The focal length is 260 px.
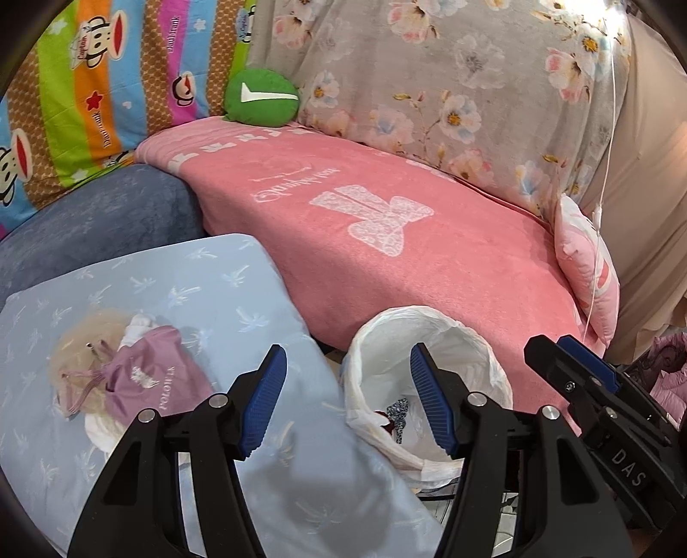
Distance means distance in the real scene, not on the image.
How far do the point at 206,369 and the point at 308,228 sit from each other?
29.2 cm

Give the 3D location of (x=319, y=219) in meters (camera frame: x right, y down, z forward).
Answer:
(-0.054, -0.112, 0.469)

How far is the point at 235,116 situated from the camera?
3.030 ft

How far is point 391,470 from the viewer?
0.743 ft

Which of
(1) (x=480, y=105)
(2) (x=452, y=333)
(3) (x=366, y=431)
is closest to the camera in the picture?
(3) (x=366, y=431)

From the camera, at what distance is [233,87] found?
0.844 metres

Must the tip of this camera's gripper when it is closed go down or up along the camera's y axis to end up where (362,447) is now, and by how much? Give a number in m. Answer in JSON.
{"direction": "down", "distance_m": 0.144}

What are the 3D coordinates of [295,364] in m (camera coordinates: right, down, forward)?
(-0.066, 0.102, 0.306)

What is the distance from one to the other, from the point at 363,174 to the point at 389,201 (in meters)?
0.160

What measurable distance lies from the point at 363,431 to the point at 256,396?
20.7cm

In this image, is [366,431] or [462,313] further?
[462,313]

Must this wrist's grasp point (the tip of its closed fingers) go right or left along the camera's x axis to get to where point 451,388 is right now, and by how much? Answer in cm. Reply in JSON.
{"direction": "right", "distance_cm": 3.7}

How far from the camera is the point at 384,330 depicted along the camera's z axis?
15.31 inches

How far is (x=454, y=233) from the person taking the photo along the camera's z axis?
0.560 metres

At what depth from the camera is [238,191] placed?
20.18 inches

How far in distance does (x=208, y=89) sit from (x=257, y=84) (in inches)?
8.85

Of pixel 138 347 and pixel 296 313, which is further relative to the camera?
pixel 296 313

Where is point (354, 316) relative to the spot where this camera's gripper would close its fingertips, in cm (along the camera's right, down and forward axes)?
(0.9, 2.9, 34.2)

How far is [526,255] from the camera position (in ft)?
1.880

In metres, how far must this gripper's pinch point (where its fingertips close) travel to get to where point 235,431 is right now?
0.074

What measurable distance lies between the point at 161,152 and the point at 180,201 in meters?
0.251

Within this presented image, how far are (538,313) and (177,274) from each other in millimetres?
657

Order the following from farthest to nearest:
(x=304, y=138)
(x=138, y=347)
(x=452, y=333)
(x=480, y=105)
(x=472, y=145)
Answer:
1. (x=304, y=138)
2. (x=472, y=145)
3. (x=480, y=105)
4. (x=452, y=333)
5. (x=138, y=347)

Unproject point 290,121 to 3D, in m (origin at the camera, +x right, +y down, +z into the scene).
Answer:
(-0.274, -0.742, 1.048)

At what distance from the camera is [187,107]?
28.83 inches

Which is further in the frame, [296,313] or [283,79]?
[283,79]

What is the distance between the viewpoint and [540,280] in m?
0.504
